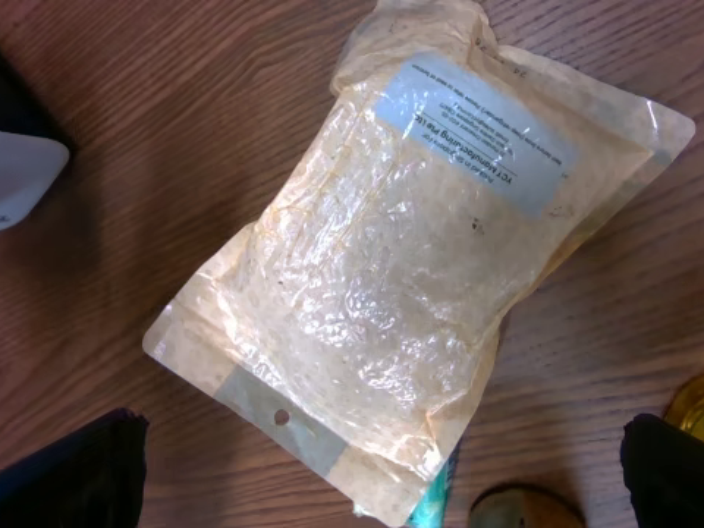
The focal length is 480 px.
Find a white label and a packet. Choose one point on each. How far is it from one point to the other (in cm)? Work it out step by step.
White label: pixel (440, 104), depth ≈ 18.2 cm
Packet: pixel (483, 153), depth ≈ 18.7 cm
Gap in the image plane ≈ 2.4 cm
Depth gap = 18.7 − 18.2 = 0.5 cm
Distance = √(gap in the image plane² + depth gap²) = √(2.4² + 0.5²) = 2.5 cm
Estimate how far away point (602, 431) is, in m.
0.239
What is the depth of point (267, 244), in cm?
20.1
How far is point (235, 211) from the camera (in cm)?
26.5
